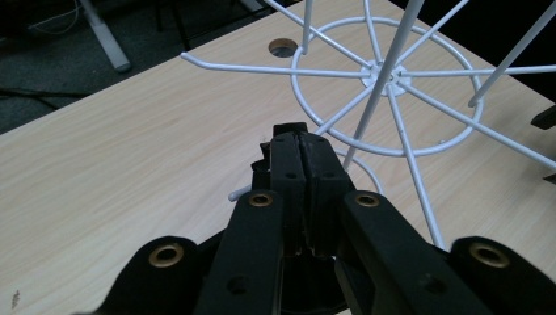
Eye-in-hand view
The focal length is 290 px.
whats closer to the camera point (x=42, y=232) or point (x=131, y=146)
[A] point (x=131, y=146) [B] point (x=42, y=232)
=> [B]
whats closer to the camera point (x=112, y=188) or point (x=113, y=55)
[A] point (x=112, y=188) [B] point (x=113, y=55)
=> [A]
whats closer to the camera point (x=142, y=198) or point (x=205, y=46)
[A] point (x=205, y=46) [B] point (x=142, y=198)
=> [B]
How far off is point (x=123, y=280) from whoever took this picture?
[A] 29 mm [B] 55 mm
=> [B]
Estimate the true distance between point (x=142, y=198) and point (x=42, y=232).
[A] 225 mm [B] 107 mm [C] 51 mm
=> [B]
